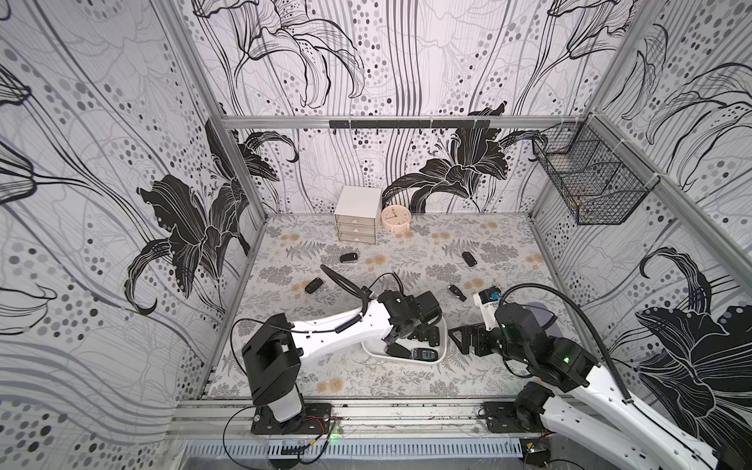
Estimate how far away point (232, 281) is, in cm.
105.0
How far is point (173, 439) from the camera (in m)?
0.732
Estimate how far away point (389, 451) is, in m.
0.710
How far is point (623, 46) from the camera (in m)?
0.780
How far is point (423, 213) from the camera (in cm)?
126.4
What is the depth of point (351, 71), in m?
0.838
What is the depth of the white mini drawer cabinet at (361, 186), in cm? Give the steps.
Real span: about 15.3 cm
Edge pixels: (342, 185), (380, 188)
Apparent span = sqrt((380 - 342)^2 + (188 - 185)^2) = 38 px
Focal length: about 290 px
Depth = focal length * real span / apparent span = 290 * 15.3 / 38 = 116.8 cm
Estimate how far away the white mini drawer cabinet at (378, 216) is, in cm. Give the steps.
Real span: about 22.5 cm
Edge pixels: (376, 245), (380, 188)
Apparent span = sqrt((380 - 376)^2 + (245 - 188)^2) = 57 px
Depth = focal length * real span / apparent span = 290 * 22.5 / 57 = 114.5 cm
